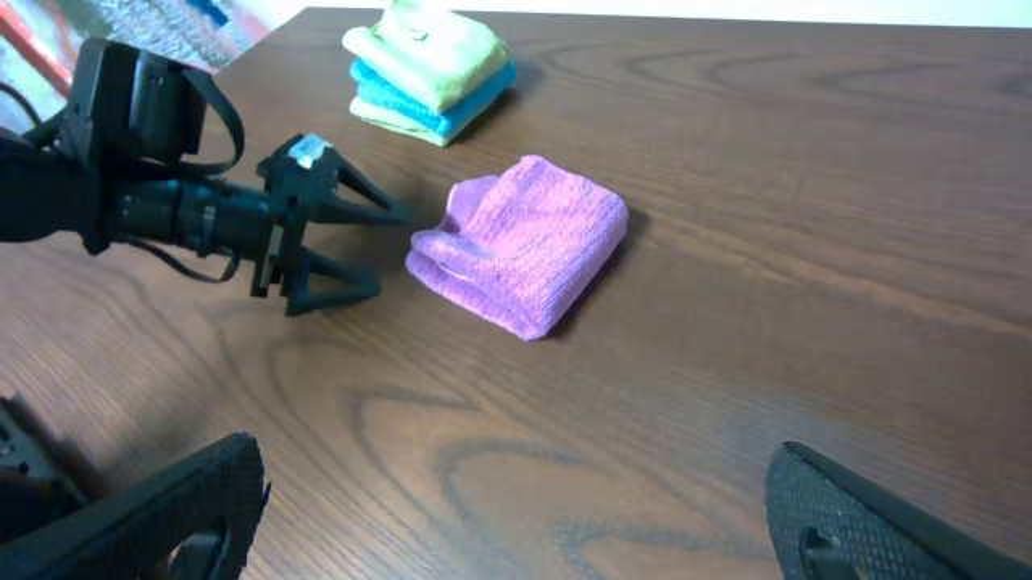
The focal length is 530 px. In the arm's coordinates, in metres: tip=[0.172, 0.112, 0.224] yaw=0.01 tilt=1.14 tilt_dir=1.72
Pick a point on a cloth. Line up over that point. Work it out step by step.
Cloth: at (518, 248)
Spot straight below the gripper: below the picture
Offset right in the picture ≈ -0.053 m
Offset up in the picture ≈ 0.249 m
Picture right, in the arm's axes = (cos(yaw), sin(yaw)) = (cos(0.01), sin(0.01)) = (1.000, 0.010)
Picture up, in the arm's axes = (-sin(yaw), cos(yaw)) = (-0.010, 1.000)
Move = offset right × picture right + offset up × picture up = -0.053 × (1.000, 0.010) + 0.249 × (-0.010, 1.000) = (-0.055, 0.248) m
Target = tip + move = (0.172, 0.112) + (-0.055, 0.248) = (0.117, 0.360) m
Distance to move = √((-0.055)² + 0.248²) = 0.254 m
Lined up to begin with (within 0.02 m)? 0.254 ≥ 0.02, so no
